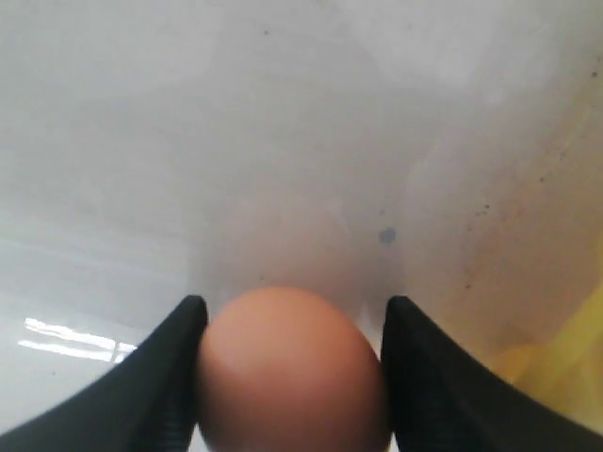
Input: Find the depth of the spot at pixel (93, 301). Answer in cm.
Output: 12.4cm
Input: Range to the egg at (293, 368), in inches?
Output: 3.6in
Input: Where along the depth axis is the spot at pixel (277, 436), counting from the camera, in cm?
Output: 8.7cm
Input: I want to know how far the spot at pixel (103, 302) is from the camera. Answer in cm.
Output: 12.4cm
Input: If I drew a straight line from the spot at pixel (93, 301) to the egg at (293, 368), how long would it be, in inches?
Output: 2.5in
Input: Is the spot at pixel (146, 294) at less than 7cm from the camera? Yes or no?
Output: No
